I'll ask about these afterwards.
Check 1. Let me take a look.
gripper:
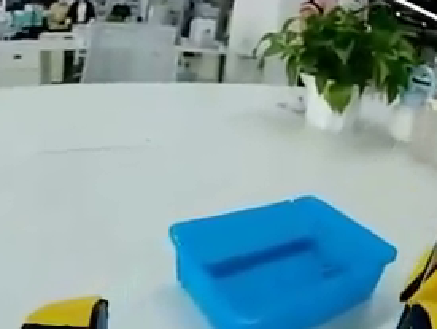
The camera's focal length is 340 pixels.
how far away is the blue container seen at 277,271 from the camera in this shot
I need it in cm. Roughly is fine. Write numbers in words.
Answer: thirty-one centimetres
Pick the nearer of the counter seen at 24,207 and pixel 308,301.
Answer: pixel 308,301
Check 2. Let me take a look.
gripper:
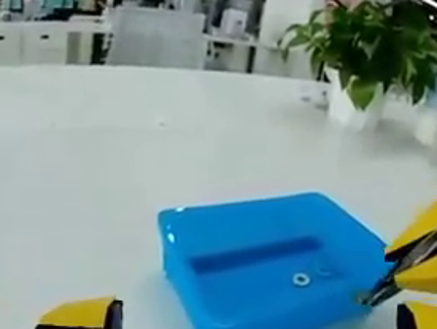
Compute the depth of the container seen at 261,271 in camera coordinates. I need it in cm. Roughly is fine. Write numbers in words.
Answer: twenty-nine centimetres
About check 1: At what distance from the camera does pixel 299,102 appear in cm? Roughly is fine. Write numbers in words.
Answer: one hundred ten centimetres
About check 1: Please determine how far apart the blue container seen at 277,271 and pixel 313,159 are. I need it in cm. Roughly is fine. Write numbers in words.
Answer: thirty-four centimetres
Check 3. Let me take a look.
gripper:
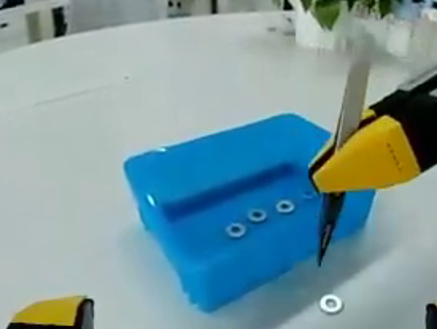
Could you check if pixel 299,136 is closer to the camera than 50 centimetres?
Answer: yes
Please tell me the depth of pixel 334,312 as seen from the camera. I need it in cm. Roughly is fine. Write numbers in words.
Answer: nineteen centimetres
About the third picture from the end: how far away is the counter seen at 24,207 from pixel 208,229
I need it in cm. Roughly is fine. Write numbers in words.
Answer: twenty-four centimetres
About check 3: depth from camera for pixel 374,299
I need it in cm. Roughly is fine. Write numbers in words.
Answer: twenty centimetres
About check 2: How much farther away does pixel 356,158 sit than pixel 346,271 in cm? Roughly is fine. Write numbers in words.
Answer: twenty-nine centimetres
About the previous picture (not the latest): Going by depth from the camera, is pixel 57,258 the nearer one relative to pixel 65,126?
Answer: yes
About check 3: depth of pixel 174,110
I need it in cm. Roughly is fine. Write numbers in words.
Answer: forty-five centimetres
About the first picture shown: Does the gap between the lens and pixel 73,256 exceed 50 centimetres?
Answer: no
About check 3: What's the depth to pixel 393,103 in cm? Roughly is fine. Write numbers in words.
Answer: fifteen centimetres
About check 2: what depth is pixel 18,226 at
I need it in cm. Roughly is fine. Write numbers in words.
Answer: twenty-nine centimetres
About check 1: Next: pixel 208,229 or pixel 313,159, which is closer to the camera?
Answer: pixel 208,229
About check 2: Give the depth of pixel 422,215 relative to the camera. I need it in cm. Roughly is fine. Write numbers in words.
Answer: sixteen centimetres
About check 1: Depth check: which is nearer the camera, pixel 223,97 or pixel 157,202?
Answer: pixel 157,202
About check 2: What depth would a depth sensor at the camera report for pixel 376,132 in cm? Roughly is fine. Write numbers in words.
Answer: seventy-six centimetres
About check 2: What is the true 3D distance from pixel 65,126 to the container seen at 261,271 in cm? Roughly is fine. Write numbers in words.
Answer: forty-two centimetres
